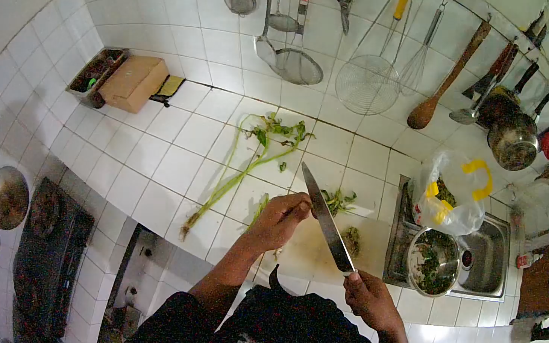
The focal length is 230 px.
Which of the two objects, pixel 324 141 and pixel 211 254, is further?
pixel 324 141

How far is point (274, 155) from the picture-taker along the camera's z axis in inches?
30.93

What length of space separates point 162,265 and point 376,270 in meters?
1.326

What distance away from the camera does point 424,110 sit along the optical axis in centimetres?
56.7

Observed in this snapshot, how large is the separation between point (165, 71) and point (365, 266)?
42.92 inches

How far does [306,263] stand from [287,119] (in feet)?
1.670

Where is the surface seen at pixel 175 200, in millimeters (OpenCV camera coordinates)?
(-322, 95, 705)

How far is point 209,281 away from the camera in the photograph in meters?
0.388

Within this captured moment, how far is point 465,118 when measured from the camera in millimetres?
493

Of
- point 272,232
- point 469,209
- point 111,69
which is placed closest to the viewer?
point 272,232

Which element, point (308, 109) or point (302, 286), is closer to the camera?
point (302, 286)

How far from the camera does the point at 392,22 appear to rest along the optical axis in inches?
15.98

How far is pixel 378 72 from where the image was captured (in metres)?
0.557

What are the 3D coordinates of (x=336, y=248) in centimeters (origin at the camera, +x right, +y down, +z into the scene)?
(9.4, 11.9, 33.6)

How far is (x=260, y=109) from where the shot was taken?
0.856 m

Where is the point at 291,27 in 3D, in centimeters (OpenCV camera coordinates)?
(3.9, -37.5, 52.3)

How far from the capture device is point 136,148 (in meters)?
0.794

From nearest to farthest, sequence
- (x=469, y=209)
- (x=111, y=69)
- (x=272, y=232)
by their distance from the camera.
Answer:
(x=272, y=232) → (x=469, y=209) → (x=111, y=69)

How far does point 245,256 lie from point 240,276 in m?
0.052

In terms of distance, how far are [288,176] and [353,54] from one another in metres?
0.431

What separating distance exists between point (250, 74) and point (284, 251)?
0.612m

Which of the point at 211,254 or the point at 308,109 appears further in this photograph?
the point at 308,109

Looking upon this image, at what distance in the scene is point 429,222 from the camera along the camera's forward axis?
0.517 m
